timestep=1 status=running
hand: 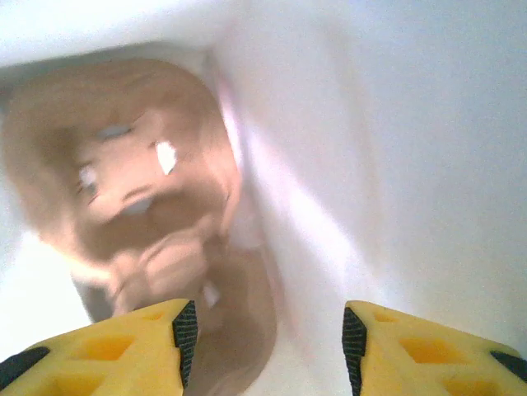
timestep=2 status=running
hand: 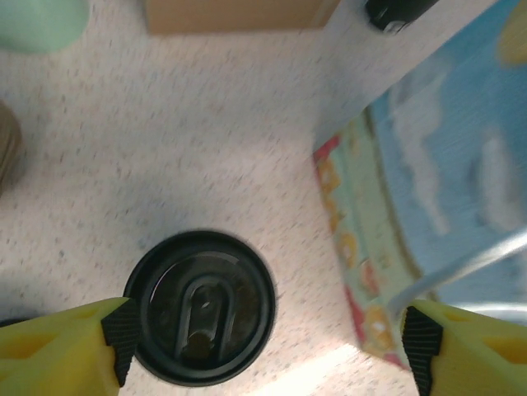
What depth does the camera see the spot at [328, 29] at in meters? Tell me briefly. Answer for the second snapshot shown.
0.391 metres, roughly.
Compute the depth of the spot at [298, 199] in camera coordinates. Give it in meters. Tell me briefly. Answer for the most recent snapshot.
Roughly 0.335 metres from the viewpoint.
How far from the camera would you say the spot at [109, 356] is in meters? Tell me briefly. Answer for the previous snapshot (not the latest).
Approximately 0.071 metres.
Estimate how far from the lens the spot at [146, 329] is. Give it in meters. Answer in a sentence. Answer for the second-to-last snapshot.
The depth is 0.071 metres.
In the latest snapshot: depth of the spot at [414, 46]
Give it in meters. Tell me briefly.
Maybe 0.423 metres.
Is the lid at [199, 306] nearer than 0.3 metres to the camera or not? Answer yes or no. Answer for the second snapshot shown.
yes
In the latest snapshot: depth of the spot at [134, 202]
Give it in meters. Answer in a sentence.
It's about 0.293 metres away.
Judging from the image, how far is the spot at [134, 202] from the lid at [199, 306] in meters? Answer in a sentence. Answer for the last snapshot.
It comes to 0.154 metres.
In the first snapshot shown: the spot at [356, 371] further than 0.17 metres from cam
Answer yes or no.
no
